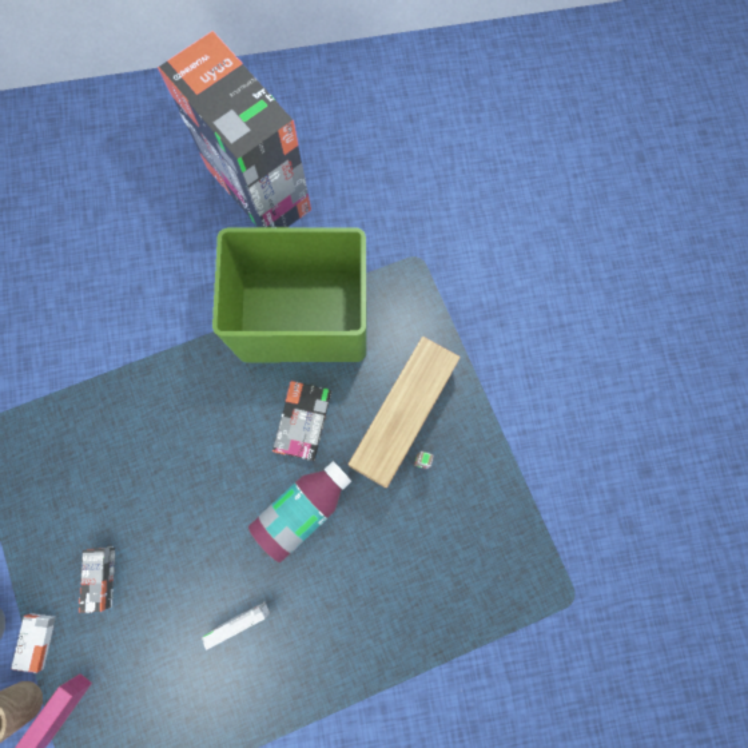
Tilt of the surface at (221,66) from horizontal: 0 deg
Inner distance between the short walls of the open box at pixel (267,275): 5.7 inches
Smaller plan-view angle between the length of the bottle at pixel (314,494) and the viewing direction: 45 deg
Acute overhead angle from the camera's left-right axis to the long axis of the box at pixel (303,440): 77 deg
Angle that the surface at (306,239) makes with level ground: 90 deg
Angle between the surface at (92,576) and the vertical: 90 deg
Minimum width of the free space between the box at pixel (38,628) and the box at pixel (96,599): 1.5 inches
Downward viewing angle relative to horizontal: 78 deg
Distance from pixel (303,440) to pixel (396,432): 4.4 inches
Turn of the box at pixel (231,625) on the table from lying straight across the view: 27 deg
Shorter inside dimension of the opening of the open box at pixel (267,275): 4.3 inches
